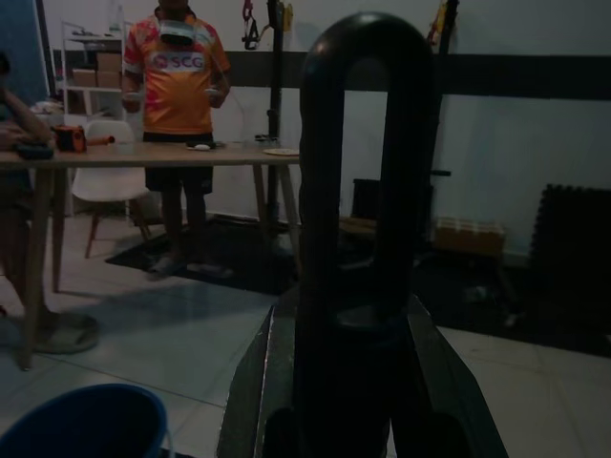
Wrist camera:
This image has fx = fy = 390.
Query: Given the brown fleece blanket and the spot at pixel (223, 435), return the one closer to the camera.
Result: no brown fleece blanket in view
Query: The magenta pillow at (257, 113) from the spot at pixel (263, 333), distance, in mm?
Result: no magenta pillow in view
